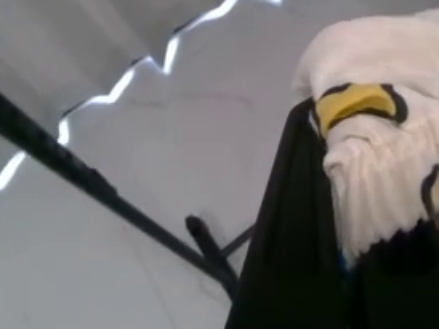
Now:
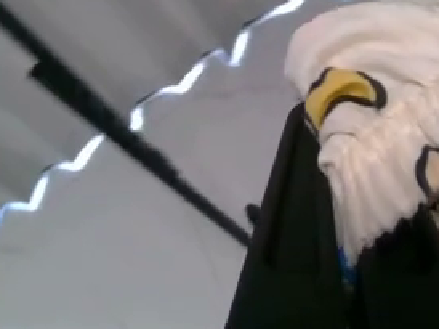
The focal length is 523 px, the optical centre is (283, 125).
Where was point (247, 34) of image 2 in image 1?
[178, 40]
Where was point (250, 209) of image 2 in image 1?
[190, 222]
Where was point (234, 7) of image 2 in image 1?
[164, 12]
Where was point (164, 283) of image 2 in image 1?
[101, 304]
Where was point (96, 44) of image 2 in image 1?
[16, 54]
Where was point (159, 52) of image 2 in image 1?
[85, 61]
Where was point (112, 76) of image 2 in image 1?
[35, 88]
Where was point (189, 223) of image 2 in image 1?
[126, 240]
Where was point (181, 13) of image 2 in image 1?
[108, 20]
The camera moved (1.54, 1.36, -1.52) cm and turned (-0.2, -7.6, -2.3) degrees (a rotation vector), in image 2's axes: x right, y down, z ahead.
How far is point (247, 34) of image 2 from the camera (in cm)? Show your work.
Match in image 1: (178, 40)
Lens distortion: small
Without the rotation = (178, 40) rotated by (0.2, 7.6, 2.3) degrees = (252, 37)
Shift in x = 252 - 247 = 5 px, too small to triangulate
Estimated depth ≈ 163.9 cm
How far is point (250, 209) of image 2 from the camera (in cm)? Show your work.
Match in image 1: (190, 222)
Lens distortion: small
Without the rotation = (190, 222) rotated by (0.2, 7.6, 2.3) degrees = (257, 216)
Shift in x = 257 - 250 = 7 px, too small to triangulate
Estimated depth ≈ 124.0 cm
